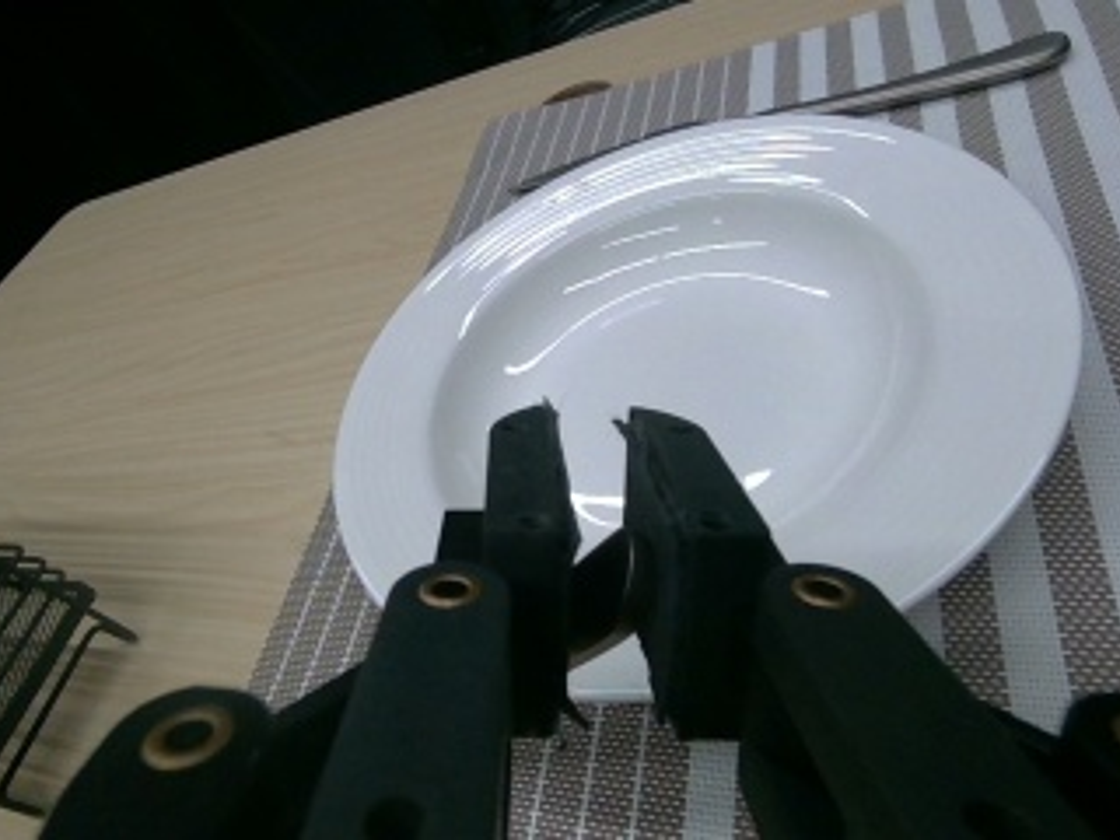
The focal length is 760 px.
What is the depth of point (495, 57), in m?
1.797
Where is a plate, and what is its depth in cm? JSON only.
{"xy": [785, 278], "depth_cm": 25.2}
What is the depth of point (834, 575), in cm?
7.3
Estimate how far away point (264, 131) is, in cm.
165.5
